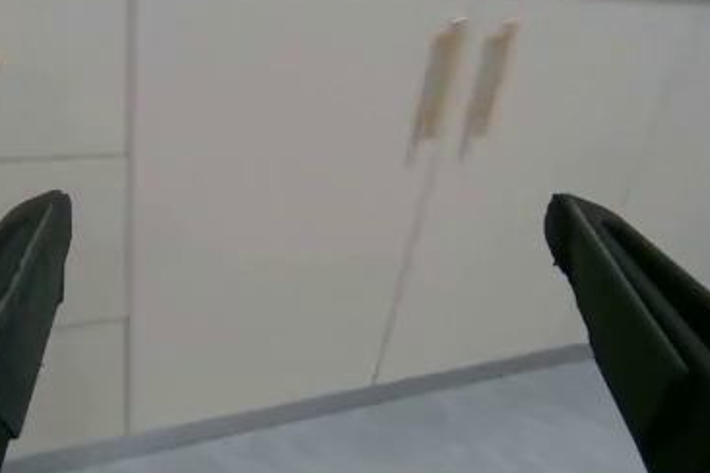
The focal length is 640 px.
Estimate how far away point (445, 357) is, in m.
1.159
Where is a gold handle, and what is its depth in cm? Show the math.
Pixel: (499, 41)
Edge pixels: (468, 148), (505, 23)
Size in pixels = √((505 - 468)² + (148 - 23)²) = 130 px
True size ≈ 17.2 cm
Distance = focal length · true size / size in pixels = 640 · 17.2 / 130 = 84.7 cm
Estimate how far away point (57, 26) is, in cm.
59.2
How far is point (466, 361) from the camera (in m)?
1.193
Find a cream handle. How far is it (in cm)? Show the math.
Pixel: (445, 49)
Edge pixels: (423, 139), (452, 20)
Size in pixels = √((452 - 423)² + (139 - 20)²) = 122 px
True size ≈ 15.6 cm
Distance = focal length · true size / size in pixels = 640 · 15.6 / 122 = 81.8 cm
